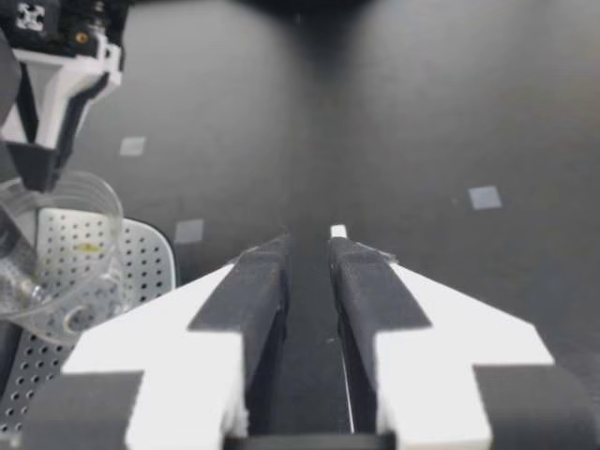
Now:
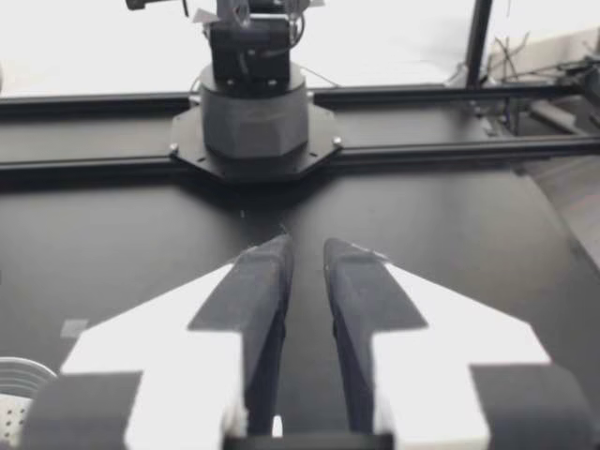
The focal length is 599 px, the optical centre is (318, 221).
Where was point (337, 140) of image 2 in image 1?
out of view
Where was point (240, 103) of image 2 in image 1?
out of view
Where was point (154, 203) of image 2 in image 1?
[202, 14]
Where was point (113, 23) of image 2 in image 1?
out of view
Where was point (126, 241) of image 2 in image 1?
[176, 56]
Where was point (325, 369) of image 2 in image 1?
[391, 178]
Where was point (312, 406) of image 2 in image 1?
[378, 215]
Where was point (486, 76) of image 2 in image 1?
out of view
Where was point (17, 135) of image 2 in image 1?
out of view
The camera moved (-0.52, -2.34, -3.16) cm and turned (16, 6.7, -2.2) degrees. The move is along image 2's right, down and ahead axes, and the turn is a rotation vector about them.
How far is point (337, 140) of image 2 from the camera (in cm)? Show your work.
In image 1: out of view, so can't triangulate
Depth ≈ 69.7 cm
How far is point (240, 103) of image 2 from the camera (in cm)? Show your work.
In image 1: out of view, so can't triangulate
Depth ≈ 63.0 cm
